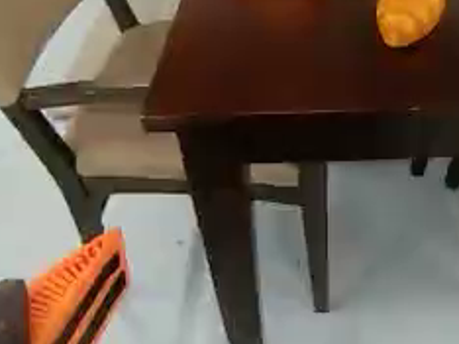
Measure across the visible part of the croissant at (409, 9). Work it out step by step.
Real span ≈ 6.5 cm
Edge pixels: (377, 9), (442, 9)
Span in pixels = 442 − 377 = 65 px
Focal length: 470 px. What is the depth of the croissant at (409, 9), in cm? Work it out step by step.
Depth = focal length × real span ÷ span in pixels = 470 × 6.5 ÷ 65 = 47.0 cm
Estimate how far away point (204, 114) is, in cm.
38.4
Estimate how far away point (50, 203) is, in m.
1.25
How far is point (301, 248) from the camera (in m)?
1.11
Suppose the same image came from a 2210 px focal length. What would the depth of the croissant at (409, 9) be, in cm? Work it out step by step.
Depth = focal length × real span ÷ span in pixels = 2210 × 6.5 ÷ 65 = 221.0 cm
